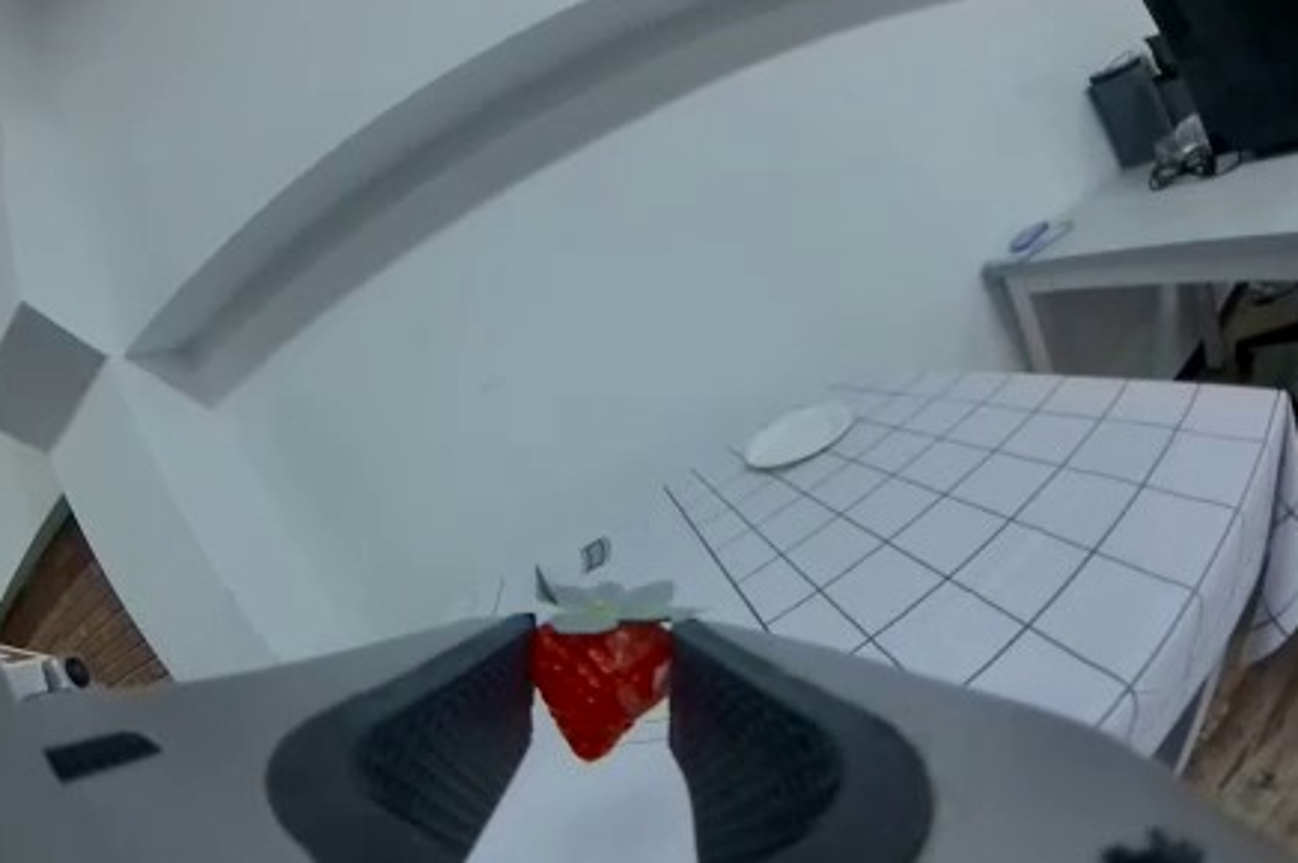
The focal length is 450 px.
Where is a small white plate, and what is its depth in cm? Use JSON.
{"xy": [796, 435], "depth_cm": 58.0}
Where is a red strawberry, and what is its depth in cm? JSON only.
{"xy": [605, 679], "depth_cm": 9.7}
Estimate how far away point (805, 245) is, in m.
0.738
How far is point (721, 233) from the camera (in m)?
0.739
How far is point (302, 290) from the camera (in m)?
0.750
